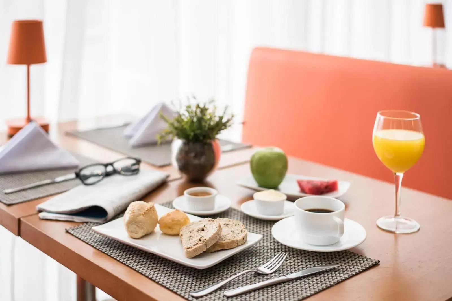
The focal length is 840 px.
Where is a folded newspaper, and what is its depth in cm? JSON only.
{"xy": [101, 197], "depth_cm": 145.2}
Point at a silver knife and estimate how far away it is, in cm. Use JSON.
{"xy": [278, 280], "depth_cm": 119.7}
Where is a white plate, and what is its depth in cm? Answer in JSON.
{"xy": [170, 242], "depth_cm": 130.1}
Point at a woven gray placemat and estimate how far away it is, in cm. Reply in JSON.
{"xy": [143, 152], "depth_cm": 182.9}
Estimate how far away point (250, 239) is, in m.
1.300
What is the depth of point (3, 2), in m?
2.212
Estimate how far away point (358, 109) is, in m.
2.125
